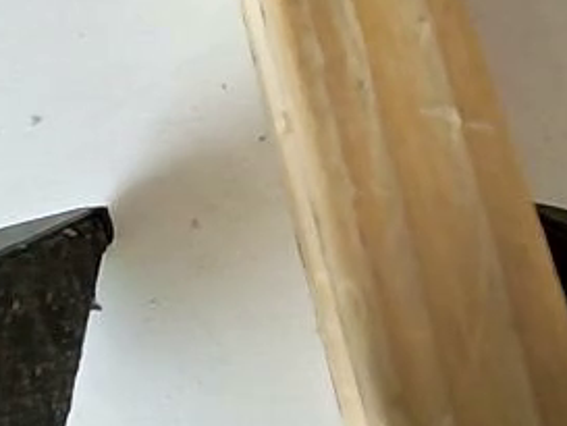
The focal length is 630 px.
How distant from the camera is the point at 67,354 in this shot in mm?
87

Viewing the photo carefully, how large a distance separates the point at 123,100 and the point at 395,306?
0.198 feet

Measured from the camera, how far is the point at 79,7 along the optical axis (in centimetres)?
10.4

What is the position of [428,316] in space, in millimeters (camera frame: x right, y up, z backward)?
(15, -10, -64)

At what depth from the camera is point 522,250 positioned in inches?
2.57

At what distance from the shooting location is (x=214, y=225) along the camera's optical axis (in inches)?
3.95

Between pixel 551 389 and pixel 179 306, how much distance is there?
0.056 m

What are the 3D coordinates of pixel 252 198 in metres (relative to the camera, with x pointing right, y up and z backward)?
(-0.005, 0.002, -0.101)

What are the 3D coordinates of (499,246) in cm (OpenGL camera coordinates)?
(2.2, -0.3, -6.5)

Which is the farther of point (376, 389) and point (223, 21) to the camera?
point (223, 21)

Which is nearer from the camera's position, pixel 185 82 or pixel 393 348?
pixel 393 348

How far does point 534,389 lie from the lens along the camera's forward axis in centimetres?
6.4

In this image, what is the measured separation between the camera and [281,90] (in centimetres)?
6.9

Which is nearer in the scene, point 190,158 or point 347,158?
point 347,158

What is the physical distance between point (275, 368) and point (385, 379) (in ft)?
0.122

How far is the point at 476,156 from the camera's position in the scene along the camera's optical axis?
66 mm

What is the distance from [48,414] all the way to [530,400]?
0.057 meters

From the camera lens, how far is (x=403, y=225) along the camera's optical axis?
0.213 feet

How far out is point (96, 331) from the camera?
0.321 feet
